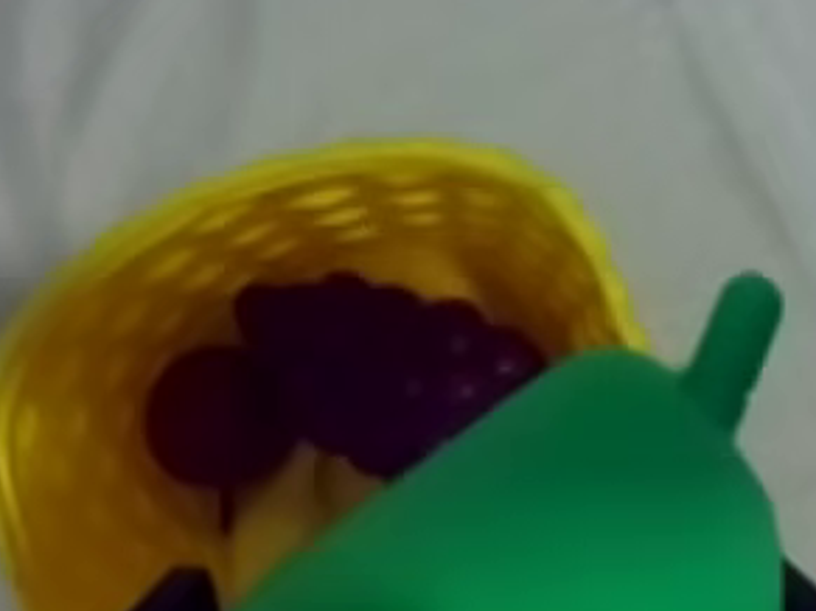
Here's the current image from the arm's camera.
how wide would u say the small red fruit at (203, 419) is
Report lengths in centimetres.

About 4.2 centimetres.

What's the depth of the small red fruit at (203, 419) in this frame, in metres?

About 0.349 metres.

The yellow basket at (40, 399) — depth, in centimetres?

About 30.3 centimetres.

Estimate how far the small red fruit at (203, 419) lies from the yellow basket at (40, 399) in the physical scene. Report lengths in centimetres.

About 6.2 centimetres.

